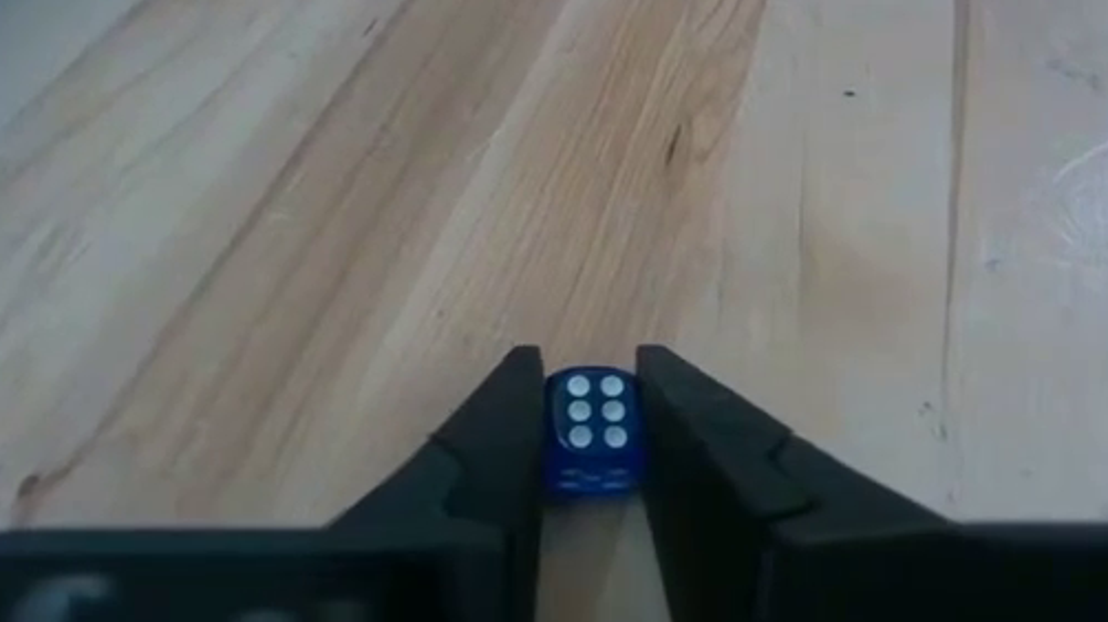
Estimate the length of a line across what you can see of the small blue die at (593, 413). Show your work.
Actual size ≈ 1.7 cm
Endpoints: (593, 367), (593, 495)
Size in pixels = 495 − 367 = 128 px
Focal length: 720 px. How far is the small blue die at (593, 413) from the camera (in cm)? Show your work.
Distance = focal length × actual size / size in pixels = 720 × 1.7 / 128 = 9.6 cm
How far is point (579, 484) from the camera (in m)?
0.098
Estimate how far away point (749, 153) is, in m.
0.141
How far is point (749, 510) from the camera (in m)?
0.062
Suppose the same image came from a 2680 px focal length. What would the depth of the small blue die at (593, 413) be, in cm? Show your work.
Distance = focal length × actual size / size in pixels = 2680 × 1.7 / 128 = 35.6 cm
